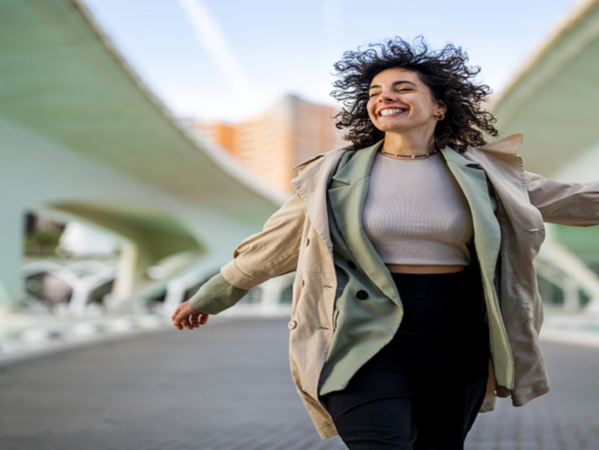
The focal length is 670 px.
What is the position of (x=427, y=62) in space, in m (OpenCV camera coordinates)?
(0.50, -0.63, 2.64)

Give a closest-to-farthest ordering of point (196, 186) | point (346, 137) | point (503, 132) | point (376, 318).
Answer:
point (376, 318) < point (346, 137) < point (503, 132) < point (196, 186)

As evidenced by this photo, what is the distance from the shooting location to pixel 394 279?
2324mm

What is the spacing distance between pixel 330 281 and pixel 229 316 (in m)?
31.9

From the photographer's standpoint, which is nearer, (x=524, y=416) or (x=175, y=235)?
(x=524, y=416)

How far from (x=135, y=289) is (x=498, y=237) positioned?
128 ft

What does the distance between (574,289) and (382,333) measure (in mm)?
55179

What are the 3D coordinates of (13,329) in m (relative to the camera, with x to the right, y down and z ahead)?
(-7.98, 2.92, 18.86)

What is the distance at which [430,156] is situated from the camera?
258cm

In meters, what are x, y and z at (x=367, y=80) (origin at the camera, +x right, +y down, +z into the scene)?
(0.28, -0.60, 2.81)

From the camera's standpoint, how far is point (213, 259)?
3929 cm

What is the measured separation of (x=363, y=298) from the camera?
2.31m

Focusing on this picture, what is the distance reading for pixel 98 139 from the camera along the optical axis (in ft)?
74.2

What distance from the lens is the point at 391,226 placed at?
7.65 ft

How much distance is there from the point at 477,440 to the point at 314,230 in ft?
10.7

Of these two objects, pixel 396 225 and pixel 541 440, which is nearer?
pixel 396 225

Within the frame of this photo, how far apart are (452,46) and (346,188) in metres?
0.80

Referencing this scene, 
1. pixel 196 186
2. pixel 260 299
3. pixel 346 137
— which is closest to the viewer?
pixel 346 137

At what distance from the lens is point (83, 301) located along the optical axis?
5565 centimetres

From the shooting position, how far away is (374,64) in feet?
8.91

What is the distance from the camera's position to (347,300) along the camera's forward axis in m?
2.32

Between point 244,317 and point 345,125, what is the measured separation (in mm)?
28967
